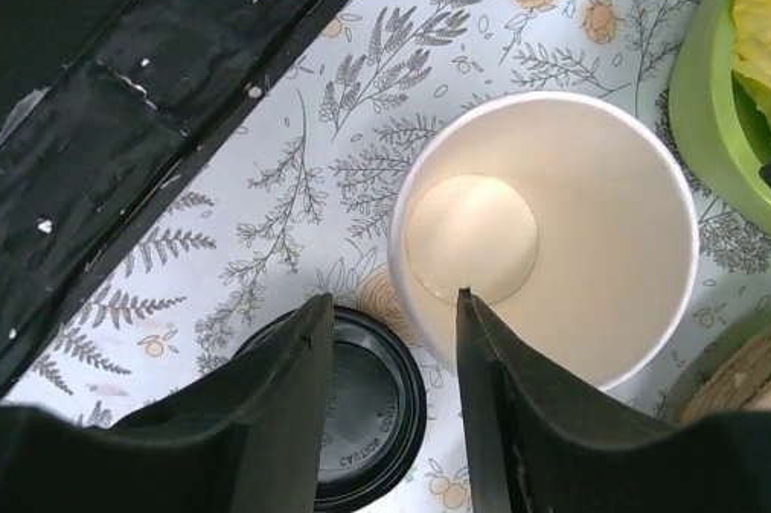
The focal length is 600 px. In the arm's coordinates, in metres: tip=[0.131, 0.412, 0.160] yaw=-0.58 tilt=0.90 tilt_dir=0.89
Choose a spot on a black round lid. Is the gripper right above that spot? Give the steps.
Black round lid: at (377, 391)
Going straight down, the gripper lands at: (362, 279)
Offset right in the picture ~ 0.007 m
Offset up in the picture ~ -0.052 m
Picture right, in the arm's axes = (cos(yaw), sin(yaw)) = (cos(-0.58), sin(-0.58)) = (0.836, -0.548)
Picture up, in the arm's axes = (-sin(yaw), cos(yaw)) = (0.548, 0.836)
Move = offset right * picture right + offset up * picture up = 0.007 * (0.836, -0.548) + (-0.052) * (0.548, 0.836) = (-0.023, -0.047) m
New position = tip + move = (0.131, 0.412) + (-0.023, -0.047) = (0.108, 0.365) m
Distance to move = sqrt((-0.023)**2 + (-0.047)**2) = 0.052 m
Lined up (within 0.02 m)? 0.052 >= 0.02, so no
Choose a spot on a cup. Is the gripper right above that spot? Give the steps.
Cup: at (546, 203)
Going straight down, the gripper lands at: (362, 279)
Offset right in the picture ~ 0.070 m
Offset up in the picture ~ 0.032 m
Picture right, in the arm's axes = (cos(yaw), sin(yaw)) = (cos(-0.58), sin(-0.58)) = (0.836, -0.548)
Picture up, in the arm's axes = (-sin(yaw), cos(yaw)) = (0.548, 0.836)
Move = offset right * picture right + offset up * picture up = 0.070 * (0.836, -0.548) + 0.032 * (0.548, 0.836) = (0.076, -0.012) m
New position = tip + move = (0.131, 0.412) + (0.076, -0.012) = (0.207, 0.400) m
Distance to move = sqrt(0.076**2 + (-0.012)**2) = 0.077 m
Lined up (within 0.02 m)? 0.077 >= 0.02, so no
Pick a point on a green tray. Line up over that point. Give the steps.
Green tray: at (723, 134)
Going straight down, the gripper lands at: (362, 279)
Offset right in the picture ~ 0.130 m
Offset up in the picture ~ 0.057 m
Picture right, in the arm's axes = (cos(yaw), sin(yaw)) = (cos(-0.58), sin(-0.58)) = (0.836, -0.548)
Picture up, in the arm's axes = (-sin(yaw), cos(yaw)) = (0.548, 0.836)
Move = offset right * picture right + offset up * picture up = 0.130 * (0.836, -0.548) + 0.057 * (0.548, 0.836) = (0.140, -0.024) m
New position = tip + move = (0.131, 0.412) + (0.140, -0.024) = (0.271, 0.388) m
Distance to move = sqrt(0.140**2 + (-0.024)**2) = 0.142 m
Lined up to begin with (within 0.02 m)? 0.142 >= 0.02, so no
